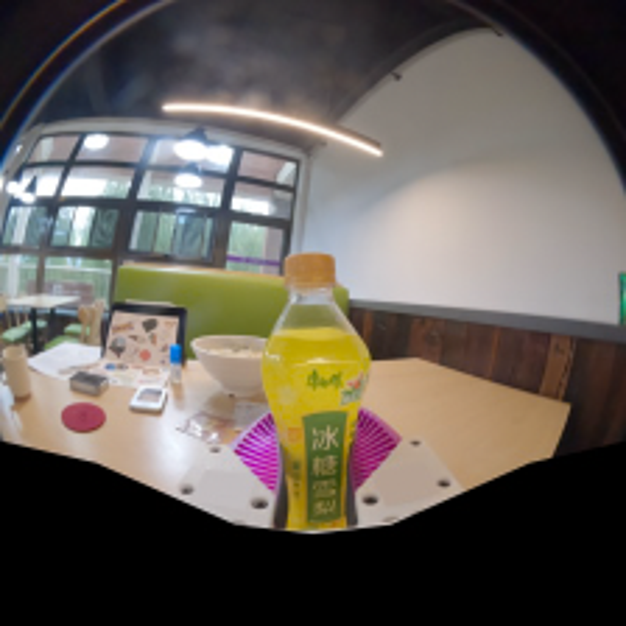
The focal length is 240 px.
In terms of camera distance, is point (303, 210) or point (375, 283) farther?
point (303, 210)

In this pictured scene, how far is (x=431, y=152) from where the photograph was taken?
112.8cm

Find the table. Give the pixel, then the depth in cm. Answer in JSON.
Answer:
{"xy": [462, 406], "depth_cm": 42.1}

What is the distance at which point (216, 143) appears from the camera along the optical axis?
250.2 cm

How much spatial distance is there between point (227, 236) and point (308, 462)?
316.8 cm

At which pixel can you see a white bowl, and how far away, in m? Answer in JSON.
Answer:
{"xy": [230, 359], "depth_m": 0.370}

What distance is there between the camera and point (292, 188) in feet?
10.249

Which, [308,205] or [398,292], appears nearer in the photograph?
[398,292]

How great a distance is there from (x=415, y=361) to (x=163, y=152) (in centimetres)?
360.0

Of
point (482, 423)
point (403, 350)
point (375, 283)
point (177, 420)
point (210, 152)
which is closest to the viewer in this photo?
point (177, 420)

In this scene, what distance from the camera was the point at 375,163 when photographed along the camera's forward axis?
5.453 ft

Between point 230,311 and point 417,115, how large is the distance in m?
1.823

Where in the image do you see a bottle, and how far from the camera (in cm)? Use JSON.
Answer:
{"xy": [317, 392], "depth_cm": 9.2}

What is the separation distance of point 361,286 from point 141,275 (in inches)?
56.53

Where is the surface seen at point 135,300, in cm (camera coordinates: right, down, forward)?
(-87.3, -5.5, 95.2)

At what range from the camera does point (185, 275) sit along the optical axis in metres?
1.077

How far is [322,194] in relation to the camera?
2539 mm

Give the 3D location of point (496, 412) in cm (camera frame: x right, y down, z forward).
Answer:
(38.2, 21.2, 37.0)

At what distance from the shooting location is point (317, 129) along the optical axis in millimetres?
995

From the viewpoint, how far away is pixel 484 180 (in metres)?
0.825
